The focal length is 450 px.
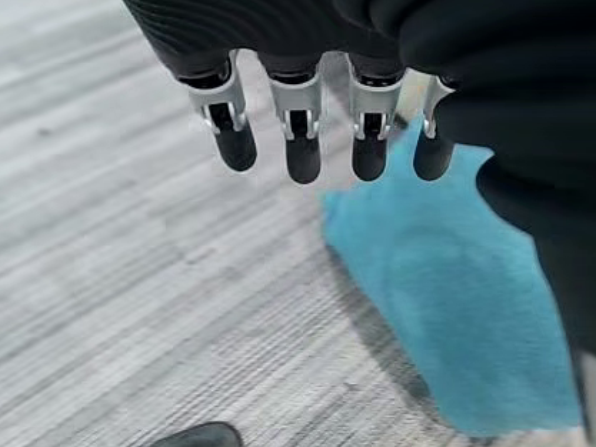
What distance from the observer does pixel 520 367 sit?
0.391 m

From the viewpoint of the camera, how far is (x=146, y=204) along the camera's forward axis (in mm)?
626

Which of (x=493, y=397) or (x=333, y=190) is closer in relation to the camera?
(x=493, y=397)

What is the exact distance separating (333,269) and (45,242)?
1.176ft

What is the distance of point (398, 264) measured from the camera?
0.484 meters

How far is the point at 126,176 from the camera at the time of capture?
0.644 metres

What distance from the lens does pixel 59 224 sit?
24.14 inches

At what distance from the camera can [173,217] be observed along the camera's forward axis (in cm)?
61.9

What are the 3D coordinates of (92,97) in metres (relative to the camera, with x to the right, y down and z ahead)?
(-0.288, -0.177, 0.697)

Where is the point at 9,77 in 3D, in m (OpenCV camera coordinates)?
(-0.402, -0.204, 0.707)

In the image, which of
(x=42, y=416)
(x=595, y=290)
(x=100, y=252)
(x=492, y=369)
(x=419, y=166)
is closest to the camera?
(x=595, y=290)

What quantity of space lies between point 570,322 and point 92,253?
610 millimetres

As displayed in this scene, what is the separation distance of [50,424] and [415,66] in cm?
57.7

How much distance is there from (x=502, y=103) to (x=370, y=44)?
57 mm

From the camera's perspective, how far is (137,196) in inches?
24.86

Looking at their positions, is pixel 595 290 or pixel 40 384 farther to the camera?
pixel 40 384

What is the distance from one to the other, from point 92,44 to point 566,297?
0.809 metres

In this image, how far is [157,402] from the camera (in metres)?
0.522

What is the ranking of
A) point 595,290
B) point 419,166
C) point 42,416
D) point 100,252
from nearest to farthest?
1. point 595,290
2. point 419,166
3. point 42,416
4. point 100,252

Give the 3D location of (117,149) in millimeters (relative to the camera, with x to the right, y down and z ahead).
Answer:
(-243, -100, 662)

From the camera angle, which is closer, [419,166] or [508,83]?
[508,83]

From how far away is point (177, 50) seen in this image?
0.371 feet

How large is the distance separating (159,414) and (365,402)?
0.235 meters
